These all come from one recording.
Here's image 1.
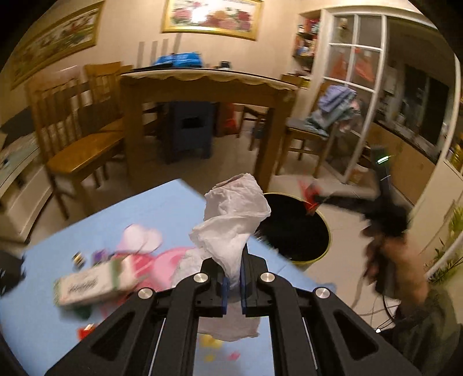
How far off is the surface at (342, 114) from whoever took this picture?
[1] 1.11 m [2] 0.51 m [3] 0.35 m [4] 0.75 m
[1]
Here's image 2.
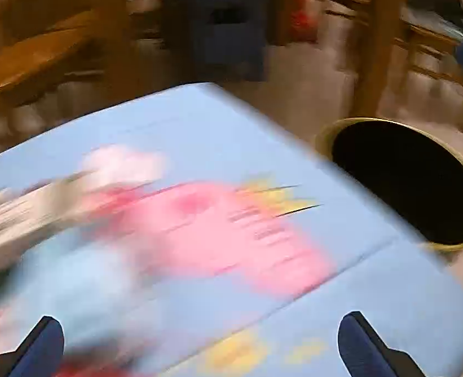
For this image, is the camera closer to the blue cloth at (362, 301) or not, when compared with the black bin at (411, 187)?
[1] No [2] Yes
[2]
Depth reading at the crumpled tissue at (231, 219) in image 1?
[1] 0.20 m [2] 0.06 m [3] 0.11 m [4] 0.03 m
[3]
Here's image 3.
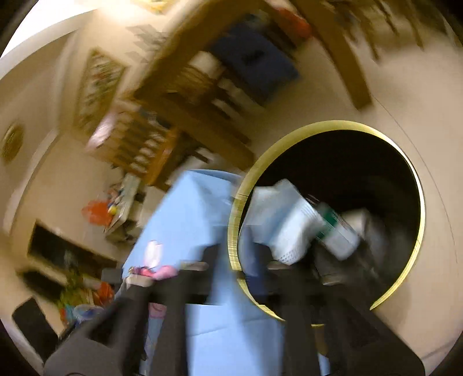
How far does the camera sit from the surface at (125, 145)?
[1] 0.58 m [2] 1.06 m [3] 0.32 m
[2]
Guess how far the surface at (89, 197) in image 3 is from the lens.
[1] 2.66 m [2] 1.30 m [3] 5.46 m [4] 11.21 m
[1]
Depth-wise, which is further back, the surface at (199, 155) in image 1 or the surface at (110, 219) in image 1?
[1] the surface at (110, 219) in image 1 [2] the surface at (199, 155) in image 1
[2]
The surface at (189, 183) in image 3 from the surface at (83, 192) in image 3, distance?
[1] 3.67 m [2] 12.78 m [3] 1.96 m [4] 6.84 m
[1]
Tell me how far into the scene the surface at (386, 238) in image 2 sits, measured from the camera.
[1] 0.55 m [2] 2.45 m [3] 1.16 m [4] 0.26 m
[4]
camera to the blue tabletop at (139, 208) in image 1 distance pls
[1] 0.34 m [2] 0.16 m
[1]
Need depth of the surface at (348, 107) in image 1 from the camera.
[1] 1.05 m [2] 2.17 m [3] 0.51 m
[1]
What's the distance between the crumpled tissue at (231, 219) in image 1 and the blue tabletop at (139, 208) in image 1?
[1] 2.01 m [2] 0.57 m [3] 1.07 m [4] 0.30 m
[4]
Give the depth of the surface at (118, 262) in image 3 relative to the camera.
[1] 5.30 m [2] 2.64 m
[2]
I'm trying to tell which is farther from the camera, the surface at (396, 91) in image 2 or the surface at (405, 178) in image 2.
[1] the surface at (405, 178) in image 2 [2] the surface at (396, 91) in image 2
[2]
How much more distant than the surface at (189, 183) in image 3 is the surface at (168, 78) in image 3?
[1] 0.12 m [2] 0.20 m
[2]
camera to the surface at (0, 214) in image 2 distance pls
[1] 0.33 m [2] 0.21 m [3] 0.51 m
[2]
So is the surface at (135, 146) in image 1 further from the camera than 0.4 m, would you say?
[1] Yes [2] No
[1]
